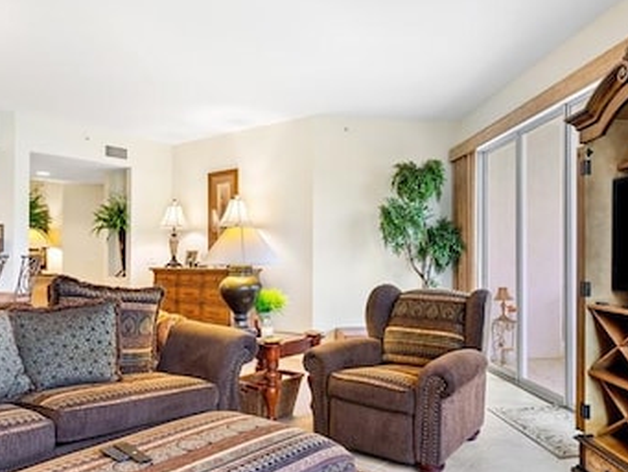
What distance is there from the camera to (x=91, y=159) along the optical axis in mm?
6994

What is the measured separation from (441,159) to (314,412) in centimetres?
399

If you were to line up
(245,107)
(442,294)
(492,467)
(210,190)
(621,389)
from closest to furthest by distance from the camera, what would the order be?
(621,389), (492,467), (442,294), (245,107), (210,190)

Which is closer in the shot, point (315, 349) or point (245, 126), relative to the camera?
point (315, 349)

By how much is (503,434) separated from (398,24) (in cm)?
287

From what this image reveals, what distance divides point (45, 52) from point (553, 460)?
4759 mm

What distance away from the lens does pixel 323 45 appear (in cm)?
408

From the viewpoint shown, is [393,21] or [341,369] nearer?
[341,369]

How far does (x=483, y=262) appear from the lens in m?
5.40

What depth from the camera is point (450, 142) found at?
20.0 feet

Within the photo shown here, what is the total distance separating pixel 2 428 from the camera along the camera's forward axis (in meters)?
2.08

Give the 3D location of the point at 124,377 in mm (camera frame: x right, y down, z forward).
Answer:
(-1007, 765, 2824)

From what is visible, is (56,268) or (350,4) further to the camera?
(56,268)

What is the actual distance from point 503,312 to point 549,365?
0.64 metres

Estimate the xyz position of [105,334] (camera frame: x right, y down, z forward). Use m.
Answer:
(-1.07, 0.52, 2.76)

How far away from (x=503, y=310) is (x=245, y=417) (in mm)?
3387

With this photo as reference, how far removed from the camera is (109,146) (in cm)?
719

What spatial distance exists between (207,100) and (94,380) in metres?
3.67

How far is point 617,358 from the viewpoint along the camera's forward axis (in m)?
2.32

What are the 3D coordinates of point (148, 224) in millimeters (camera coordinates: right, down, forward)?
(-2308, -147, 7545)

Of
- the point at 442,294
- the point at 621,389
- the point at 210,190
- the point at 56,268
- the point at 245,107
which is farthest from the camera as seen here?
the point at 56,268

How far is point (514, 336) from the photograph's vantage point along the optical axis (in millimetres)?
4619

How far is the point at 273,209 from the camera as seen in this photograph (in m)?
6.38
